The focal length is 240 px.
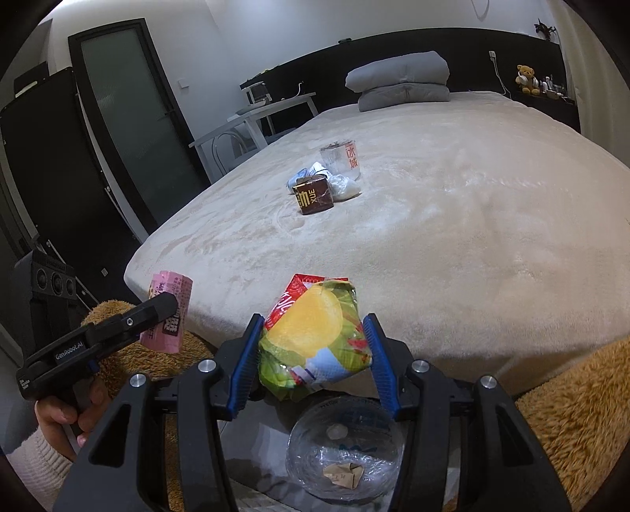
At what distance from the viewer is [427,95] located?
1.09m

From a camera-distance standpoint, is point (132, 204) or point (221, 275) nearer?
point (221, 275)

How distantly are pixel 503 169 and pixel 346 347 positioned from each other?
421 mm

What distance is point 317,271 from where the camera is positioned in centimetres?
28.7

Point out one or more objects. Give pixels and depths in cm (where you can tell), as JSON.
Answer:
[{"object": "crumpled yellow-green chip bag", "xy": [315, 338], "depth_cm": 9.9}, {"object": "white desk", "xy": [252, 117], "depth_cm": 115.7}, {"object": "brown fluffy rug", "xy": [570, 413]}, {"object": "beige bed", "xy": [452, 220], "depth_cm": 25.0}, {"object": "brown carton", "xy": [315, 199], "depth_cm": 37.6}, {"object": "white bag", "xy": [344, 187], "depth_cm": 37.4}]

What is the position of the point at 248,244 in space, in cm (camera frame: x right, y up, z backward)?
(-10.2, 2.7, -37.7)

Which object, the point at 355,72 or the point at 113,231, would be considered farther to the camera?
the point at 355,72

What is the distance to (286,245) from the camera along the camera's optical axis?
34.1 cm

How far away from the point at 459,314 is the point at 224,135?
6.846 ft

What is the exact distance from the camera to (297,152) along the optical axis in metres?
0.81

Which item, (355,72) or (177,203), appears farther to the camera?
(177,203)

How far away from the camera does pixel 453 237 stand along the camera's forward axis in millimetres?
233

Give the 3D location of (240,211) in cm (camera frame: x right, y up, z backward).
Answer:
(-15.2, 10.7, -48.9)

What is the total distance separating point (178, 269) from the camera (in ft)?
1.36

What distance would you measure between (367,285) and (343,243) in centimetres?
6.8

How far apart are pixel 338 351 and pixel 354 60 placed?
7.063 feet

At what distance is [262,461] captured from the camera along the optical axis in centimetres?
49.8

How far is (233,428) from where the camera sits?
602 millimetres
